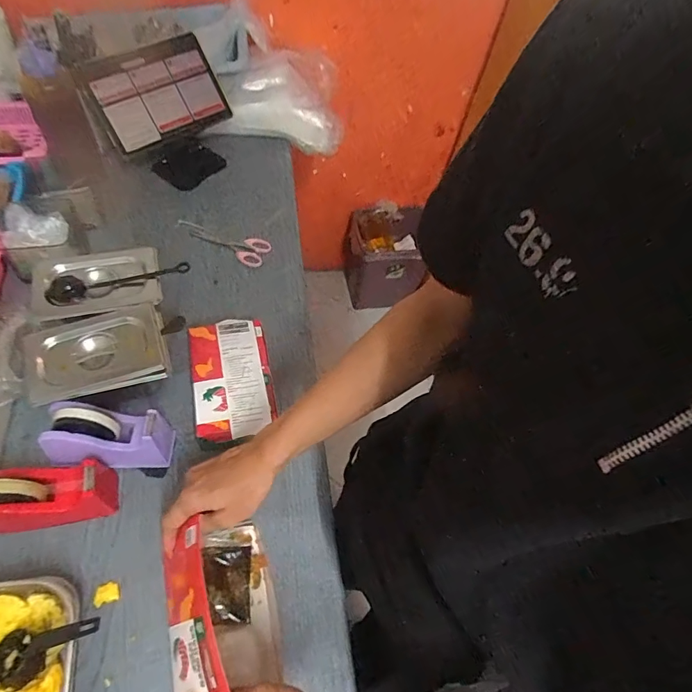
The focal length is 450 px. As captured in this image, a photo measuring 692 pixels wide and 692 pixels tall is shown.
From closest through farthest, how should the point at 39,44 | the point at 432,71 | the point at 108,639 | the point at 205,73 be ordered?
the point at 108,639 < the point at 39,44 < the point at 205,73 < the point at 432,71

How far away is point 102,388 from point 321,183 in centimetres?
116.0

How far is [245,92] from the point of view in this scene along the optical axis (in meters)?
1.03

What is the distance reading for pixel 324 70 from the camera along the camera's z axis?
108.1cm

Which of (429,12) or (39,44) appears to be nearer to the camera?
(39,44)

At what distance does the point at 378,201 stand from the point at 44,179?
1.05 metres

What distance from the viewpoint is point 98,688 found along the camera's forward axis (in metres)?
0.46

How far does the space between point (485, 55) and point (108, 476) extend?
1.39 meters

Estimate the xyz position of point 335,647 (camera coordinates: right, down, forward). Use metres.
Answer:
(-0.015, 0.372, 0.528)

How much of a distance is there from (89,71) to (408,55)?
0.85m

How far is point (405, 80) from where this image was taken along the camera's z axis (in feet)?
4.44

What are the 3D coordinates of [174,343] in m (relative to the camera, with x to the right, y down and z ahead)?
(-0.277, -0.002, 0.696)

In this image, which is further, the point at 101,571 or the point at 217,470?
the point at 101,571

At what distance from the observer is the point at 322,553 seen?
1.919ft

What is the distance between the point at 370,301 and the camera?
6.188 ft

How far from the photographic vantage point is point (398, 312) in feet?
1.53

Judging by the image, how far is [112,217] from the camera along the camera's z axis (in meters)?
0.83

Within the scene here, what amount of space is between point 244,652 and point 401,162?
1.44 metres

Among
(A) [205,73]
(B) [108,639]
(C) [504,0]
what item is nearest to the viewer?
(B) [108,639]

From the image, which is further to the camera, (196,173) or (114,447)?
(196,173)

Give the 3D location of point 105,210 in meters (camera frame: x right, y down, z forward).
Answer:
(-0.456, -0.252, 0.826)

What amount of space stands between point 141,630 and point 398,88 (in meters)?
1.43

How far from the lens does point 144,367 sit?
0.57 m
